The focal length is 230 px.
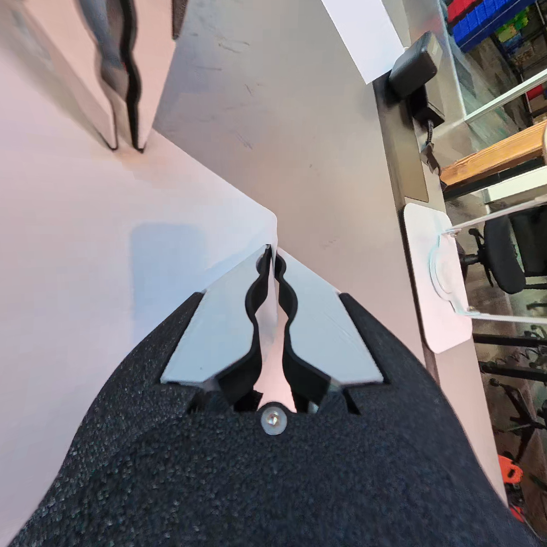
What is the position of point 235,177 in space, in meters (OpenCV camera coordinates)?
(-0.033, -0.084, 0.200)

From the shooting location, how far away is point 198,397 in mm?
60

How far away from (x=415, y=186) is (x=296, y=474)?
0.45m

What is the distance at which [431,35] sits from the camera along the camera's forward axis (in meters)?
0.36

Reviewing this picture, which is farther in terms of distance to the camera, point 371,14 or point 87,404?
point 371,14

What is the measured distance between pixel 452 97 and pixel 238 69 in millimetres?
4048

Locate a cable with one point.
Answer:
(430,133)

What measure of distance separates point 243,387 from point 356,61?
1.528ft

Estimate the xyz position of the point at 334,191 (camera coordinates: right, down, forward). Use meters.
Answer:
(0.071, -0.095, 0.269)

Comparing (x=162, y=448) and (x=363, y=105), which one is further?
(x=363, y=105)

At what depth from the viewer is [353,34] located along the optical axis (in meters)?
0.35

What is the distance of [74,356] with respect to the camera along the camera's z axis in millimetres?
126

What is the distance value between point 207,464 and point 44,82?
0.714 ft

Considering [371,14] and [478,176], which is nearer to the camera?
[371,14]

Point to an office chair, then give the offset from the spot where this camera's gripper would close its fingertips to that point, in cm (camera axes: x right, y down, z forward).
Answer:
(509, 251), offset (155.2, -12.9, 135.8)

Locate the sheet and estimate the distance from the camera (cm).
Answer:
(89, 266), 13.6 cm

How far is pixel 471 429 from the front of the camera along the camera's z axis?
0.35 meters

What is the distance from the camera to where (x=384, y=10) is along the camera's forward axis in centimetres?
43.0

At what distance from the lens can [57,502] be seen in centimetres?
4.3

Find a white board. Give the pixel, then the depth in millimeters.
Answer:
(364, 35), 370 millimeters

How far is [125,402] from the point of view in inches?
2.31
